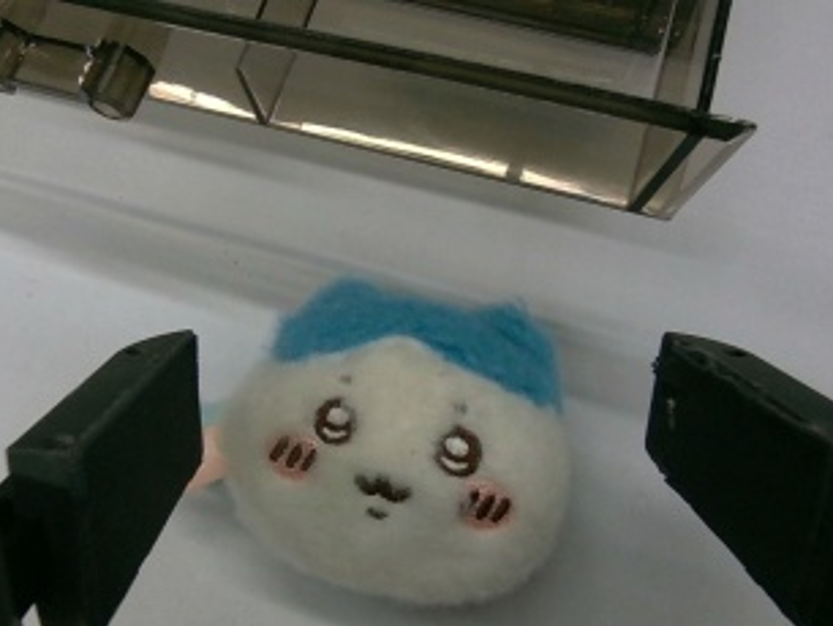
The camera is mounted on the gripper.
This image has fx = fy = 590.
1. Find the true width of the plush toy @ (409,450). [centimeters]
Around 6.1 cm.
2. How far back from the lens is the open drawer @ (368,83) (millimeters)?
Around 92 mm.
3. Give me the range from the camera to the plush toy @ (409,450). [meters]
Around 0.093 m.
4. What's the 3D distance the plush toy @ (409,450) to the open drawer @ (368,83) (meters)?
Around 0.058 m.
